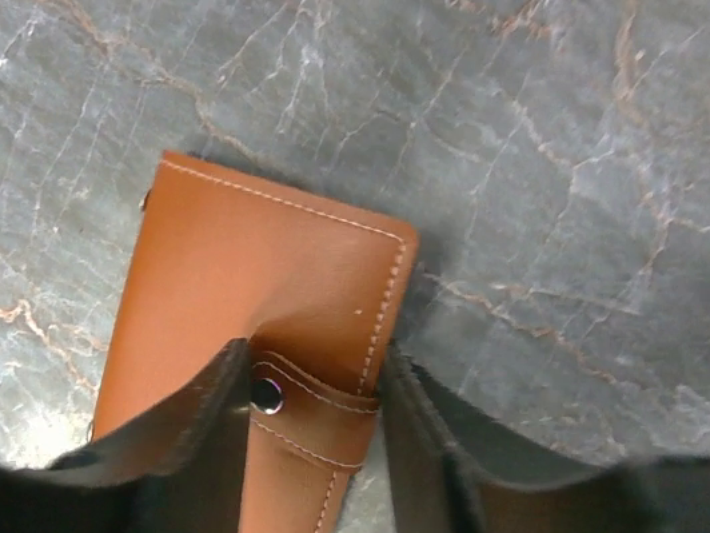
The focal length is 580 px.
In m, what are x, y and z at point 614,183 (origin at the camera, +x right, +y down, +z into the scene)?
(0.064, -0.020, 0.147)

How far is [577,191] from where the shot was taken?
0.488 feet

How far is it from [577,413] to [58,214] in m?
0.164

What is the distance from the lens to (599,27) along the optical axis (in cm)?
14.6

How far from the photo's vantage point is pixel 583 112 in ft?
0.484

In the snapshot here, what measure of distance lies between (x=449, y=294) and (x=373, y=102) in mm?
56

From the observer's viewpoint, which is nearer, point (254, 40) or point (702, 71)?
point (702, 71)

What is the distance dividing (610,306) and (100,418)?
0.144 meters

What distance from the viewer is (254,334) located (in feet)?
0.483

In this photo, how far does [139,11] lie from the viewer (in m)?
0.170

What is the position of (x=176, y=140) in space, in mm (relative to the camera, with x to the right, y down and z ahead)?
(-53, -37, 170)

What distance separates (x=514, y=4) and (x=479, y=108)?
27 millimetres

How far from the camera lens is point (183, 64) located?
168 millimetres

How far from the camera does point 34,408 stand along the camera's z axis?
0.185 m

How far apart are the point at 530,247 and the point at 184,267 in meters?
0.091

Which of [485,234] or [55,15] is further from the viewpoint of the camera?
[55,15]

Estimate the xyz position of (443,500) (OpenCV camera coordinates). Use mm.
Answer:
(11, 29, 70)

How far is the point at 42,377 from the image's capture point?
184mm

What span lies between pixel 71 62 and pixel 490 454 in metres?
0.170

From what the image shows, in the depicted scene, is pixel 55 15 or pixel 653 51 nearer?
pixel 653 51

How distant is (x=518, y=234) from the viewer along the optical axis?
152mm
